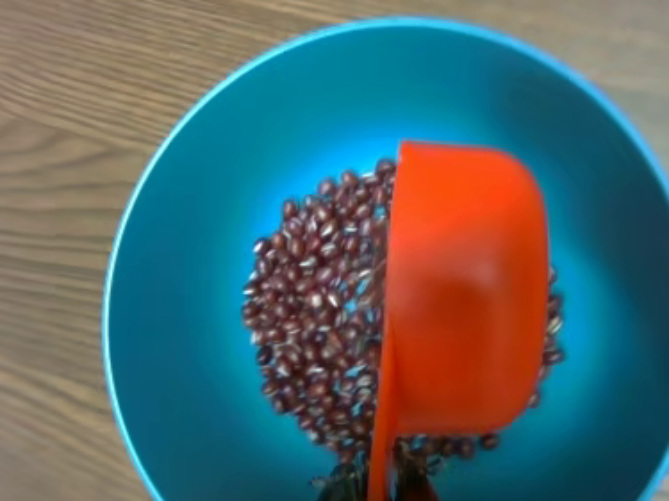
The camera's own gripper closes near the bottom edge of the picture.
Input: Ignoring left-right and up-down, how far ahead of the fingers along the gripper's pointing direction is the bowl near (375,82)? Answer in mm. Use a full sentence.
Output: The approach-axis offset between the TCP and the bowl near (375,82) is 124mm.
